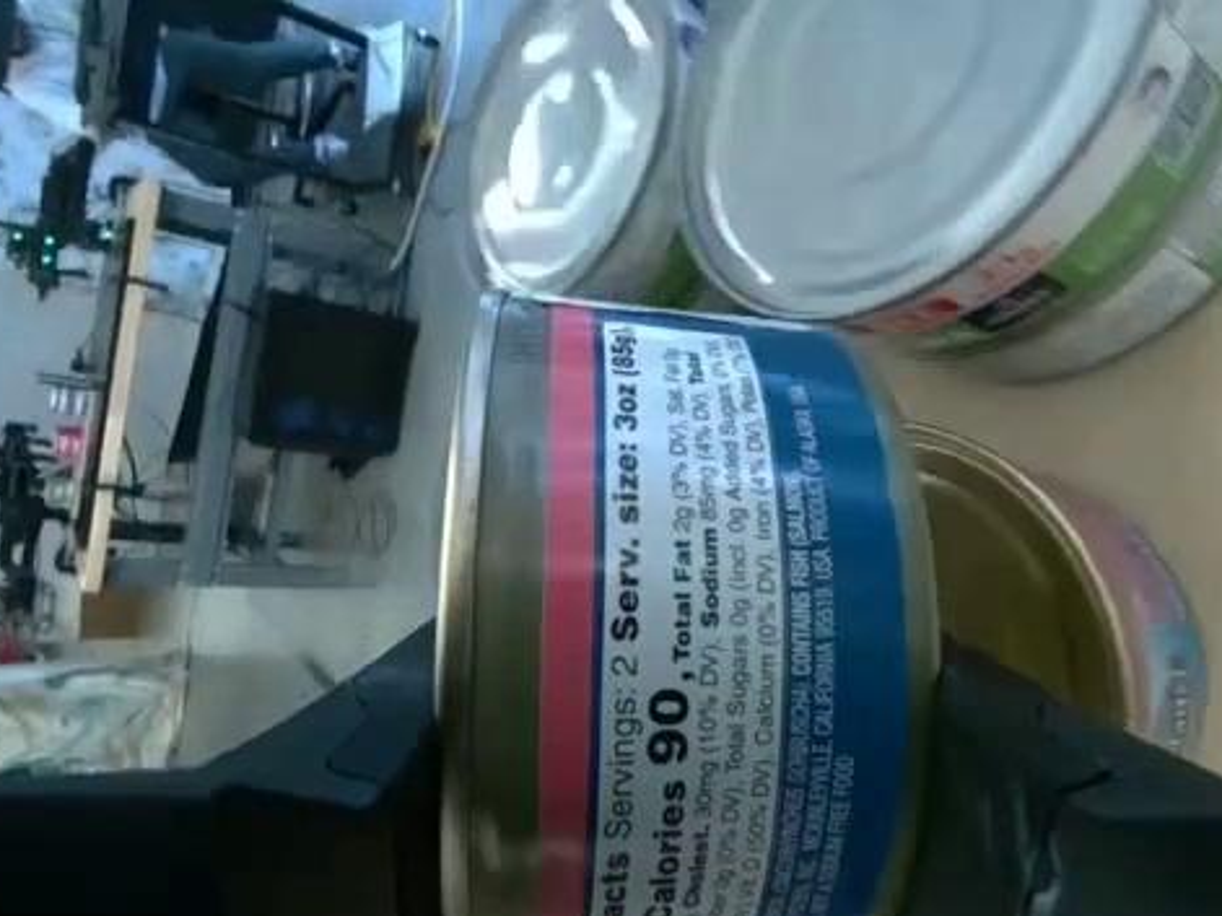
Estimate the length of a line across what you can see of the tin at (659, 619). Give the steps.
Actual span ≈ 4.4 cm
Edge pixels: (443, 611), (936, 631)
Span in pixels = √((936 - 443)² + (631 - 611)²) = 493 px
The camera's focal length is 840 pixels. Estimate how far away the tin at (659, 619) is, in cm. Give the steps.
Distance from the camera = focal length · actual span / span in pixels = 840 · 4.4 / 493 = 7.5 cm
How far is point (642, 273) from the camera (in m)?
0.19
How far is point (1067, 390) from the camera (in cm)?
16.2
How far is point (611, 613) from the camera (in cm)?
7.1
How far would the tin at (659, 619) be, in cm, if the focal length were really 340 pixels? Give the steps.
Distance from the camera = focal length · actual span / span in pixels = 340 · 4.4 / 493 = 3.0 cm
